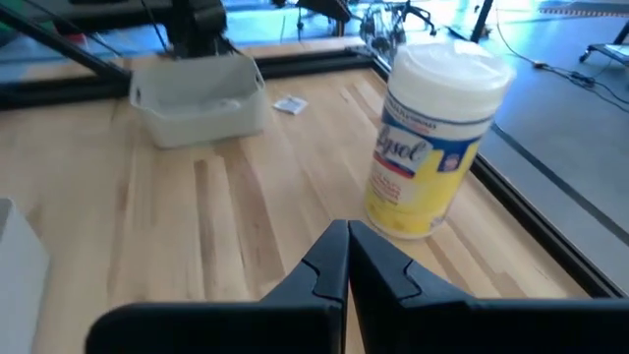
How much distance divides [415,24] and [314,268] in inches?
148.55

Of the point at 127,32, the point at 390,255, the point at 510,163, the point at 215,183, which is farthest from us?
the point at 510,163

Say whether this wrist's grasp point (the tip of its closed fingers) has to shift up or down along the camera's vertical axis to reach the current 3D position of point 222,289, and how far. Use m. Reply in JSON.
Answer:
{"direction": "down", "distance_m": 0.103}

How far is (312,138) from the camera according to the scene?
0.54m

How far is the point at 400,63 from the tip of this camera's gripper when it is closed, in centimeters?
22.1

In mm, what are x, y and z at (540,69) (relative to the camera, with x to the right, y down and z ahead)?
(1976, -970, 2835)

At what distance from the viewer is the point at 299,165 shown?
0.49 metres

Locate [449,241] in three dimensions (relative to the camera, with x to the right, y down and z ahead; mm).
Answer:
(163, 81, 401)

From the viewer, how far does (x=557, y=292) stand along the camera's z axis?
354mm

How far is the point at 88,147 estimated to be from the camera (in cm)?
49.3

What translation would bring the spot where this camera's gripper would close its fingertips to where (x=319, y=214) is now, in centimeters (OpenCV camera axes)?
(-1.1, 3.1, 31.2)

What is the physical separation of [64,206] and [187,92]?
10.59 inches

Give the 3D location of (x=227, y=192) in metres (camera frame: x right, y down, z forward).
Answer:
(-0.129, 0.021, 0.442)

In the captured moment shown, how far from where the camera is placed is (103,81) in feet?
1.96

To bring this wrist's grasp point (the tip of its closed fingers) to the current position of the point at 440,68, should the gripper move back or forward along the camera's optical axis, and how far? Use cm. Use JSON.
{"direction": "forward", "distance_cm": 15.8}

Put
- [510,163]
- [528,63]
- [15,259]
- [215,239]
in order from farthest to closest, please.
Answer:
[528,63], [510,163], [215,239], [15,259]

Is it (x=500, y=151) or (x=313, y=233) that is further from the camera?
(x=500, y=151)

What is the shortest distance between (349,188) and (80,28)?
30.02 inches

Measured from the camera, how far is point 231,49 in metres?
0.64

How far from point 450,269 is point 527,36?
3.91 m

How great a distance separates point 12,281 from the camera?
280 mm

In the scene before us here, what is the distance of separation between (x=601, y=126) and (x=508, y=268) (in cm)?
260.2

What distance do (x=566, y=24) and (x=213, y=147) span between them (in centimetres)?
464.2

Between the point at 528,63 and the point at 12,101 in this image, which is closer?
the point at 12,101

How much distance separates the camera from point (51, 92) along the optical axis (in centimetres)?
57.0

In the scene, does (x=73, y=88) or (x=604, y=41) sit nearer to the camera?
(x=73, y=88)

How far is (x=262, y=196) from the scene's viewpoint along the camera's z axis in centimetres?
44.1
